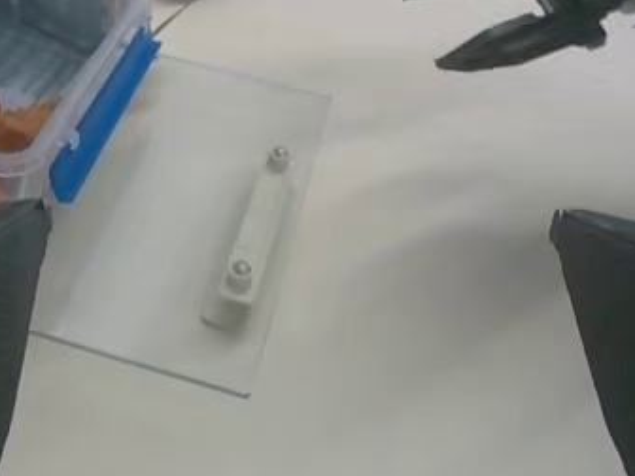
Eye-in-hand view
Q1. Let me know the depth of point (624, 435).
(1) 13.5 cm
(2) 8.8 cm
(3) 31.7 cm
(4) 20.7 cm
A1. 2

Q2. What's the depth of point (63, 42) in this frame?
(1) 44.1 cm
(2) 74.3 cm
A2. 1

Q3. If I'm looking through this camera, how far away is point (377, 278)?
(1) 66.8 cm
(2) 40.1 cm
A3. 2

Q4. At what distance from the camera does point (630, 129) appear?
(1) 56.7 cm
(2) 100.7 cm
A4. 1

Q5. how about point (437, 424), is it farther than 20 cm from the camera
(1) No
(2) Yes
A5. 2

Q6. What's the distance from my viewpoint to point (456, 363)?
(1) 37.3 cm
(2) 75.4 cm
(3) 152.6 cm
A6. 1

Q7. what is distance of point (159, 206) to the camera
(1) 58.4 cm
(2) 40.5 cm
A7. 2

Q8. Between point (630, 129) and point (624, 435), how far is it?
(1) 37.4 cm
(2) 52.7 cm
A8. 2

